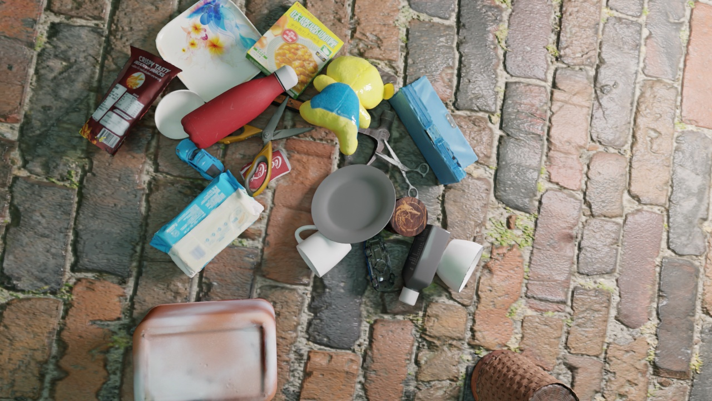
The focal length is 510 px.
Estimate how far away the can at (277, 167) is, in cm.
104.5
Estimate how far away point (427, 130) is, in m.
1.057
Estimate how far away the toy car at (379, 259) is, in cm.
109.4
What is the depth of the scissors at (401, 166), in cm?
110.7
